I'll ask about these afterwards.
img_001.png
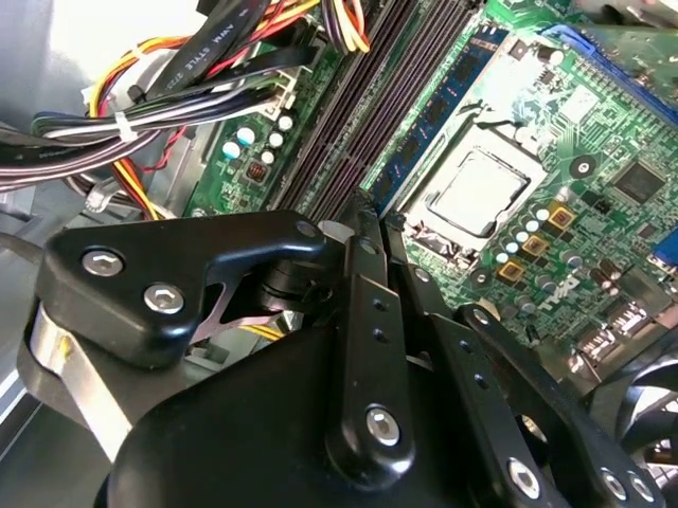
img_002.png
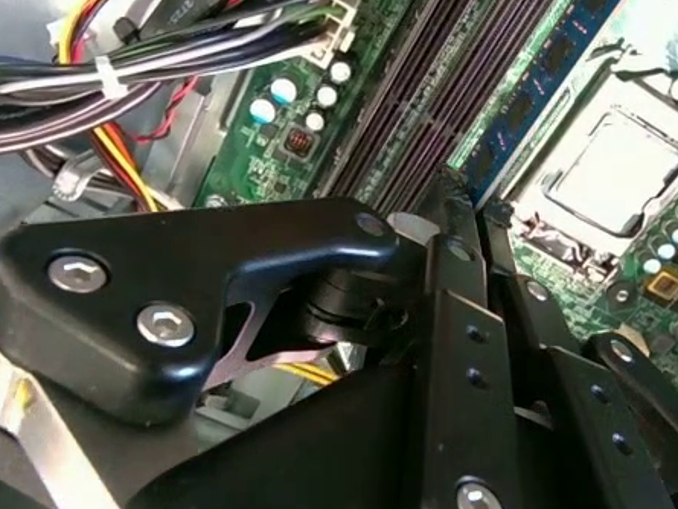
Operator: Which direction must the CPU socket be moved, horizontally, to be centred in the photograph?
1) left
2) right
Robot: 1) left
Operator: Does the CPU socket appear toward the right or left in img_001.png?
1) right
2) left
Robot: 1) right
